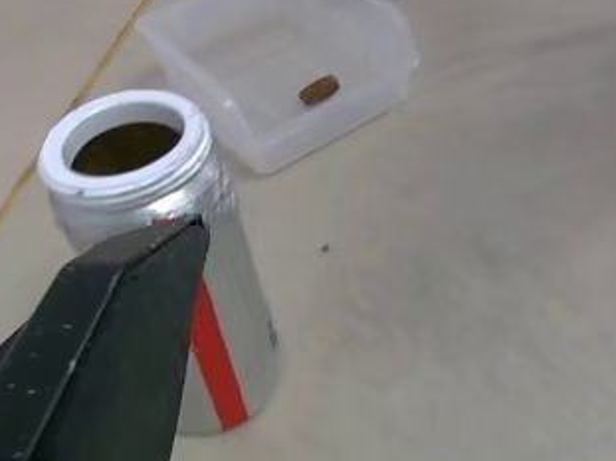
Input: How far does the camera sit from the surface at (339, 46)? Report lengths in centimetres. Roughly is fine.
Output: It's roughly 41 centimetres from the lens.
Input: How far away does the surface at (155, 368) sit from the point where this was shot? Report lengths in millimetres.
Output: The camera is 85 millimetres from the surface at (155, 368).
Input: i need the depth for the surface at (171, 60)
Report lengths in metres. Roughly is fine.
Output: The depth is 0.38 metres.
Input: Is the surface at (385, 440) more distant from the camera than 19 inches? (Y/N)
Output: N.
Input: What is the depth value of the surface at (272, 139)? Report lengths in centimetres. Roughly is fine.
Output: About 35 centimetres from the camera.
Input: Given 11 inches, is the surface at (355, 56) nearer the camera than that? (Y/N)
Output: N.
